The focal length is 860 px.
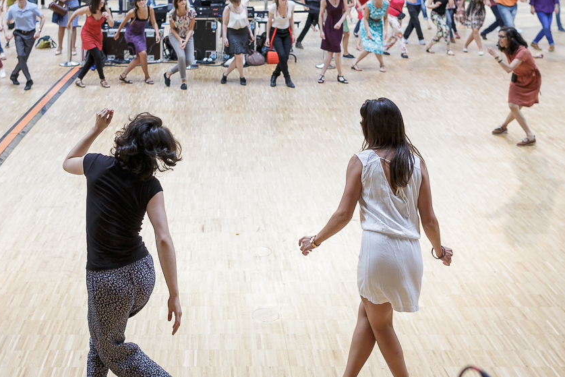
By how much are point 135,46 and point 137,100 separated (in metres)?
1.24

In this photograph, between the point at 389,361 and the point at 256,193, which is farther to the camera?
the point at 256,193

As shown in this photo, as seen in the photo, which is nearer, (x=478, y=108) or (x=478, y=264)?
(x=478, y=264)

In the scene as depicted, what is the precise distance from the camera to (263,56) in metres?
15.0

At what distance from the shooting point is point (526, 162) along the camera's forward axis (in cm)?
882

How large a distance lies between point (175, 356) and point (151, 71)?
34.2 feet

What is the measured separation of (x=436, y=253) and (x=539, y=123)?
23.3ft

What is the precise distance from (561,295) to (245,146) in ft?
15.1

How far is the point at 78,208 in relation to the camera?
7.25m

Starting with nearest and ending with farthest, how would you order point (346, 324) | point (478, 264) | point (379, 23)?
point (346, 324) → point (478, 264) → point (379, 23)

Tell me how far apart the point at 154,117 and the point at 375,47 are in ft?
36.1

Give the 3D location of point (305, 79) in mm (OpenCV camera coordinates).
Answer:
(377, -1759, 13799)

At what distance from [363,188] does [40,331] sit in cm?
221

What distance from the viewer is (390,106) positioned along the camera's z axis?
3.80 meters

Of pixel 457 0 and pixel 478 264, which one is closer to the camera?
pixel 478 264

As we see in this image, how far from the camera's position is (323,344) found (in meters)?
4.80

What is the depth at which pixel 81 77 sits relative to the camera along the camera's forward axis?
12.7 metres

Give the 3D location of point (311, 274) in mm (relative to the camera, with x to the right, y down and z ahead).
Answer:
(199, 585, 5879)

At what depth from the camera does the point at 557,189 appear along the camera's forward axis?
25.8ft

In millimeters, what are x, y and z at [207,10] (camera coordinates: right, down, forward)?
(-1364, -3231, 15354)

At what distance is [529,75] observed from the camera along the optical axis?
361 inches

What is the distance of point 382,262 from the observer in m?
3.74

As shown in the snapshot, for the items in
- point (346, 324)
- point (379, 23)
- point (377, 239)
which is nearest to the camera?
point (377, 239)
